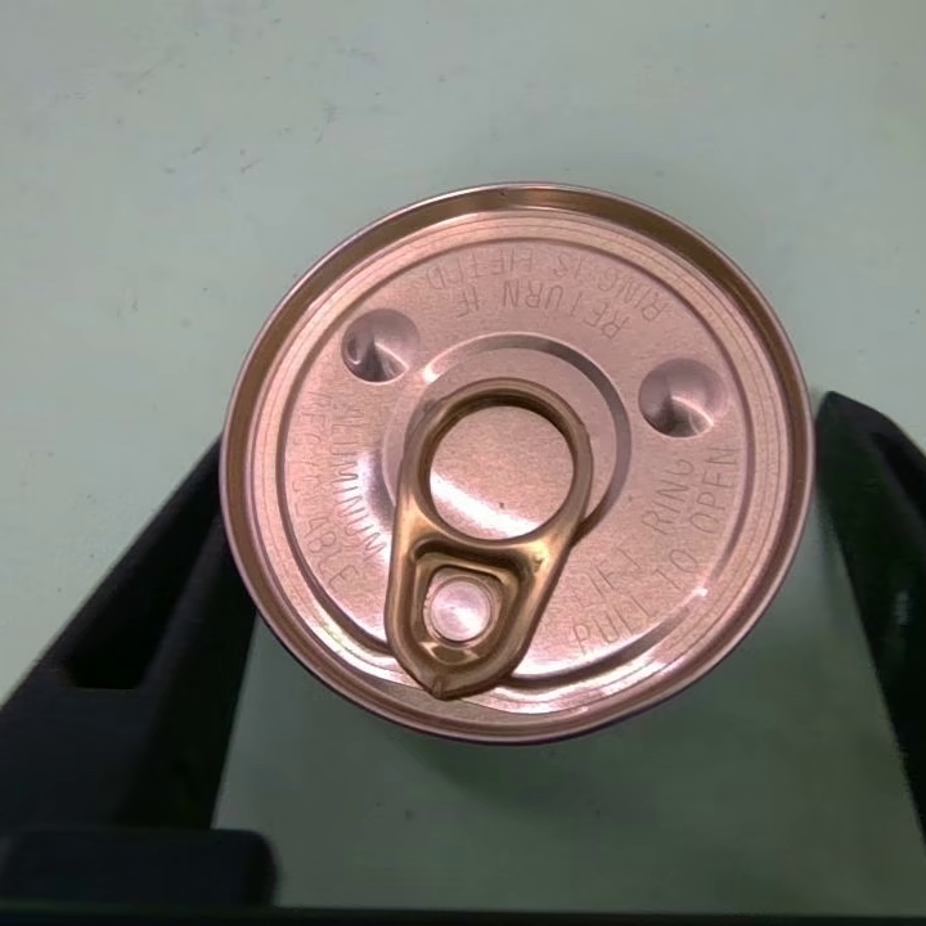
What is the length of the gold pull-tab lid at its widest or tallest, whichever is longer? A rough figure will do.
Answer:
Roughly 32 millimeters at its longest.
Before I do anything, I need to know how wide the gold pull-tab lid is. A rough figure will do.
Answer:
It's about 17 millimeters across.
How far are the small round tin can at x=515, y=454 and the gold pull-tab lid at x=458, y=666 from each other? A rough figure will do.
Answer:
About 22 millimeters, straight-line.
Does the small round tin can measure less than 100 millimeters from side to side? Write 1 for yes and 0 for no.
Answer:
1
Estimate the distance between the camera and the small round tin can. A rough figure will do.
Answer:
That's 85 millimeters.
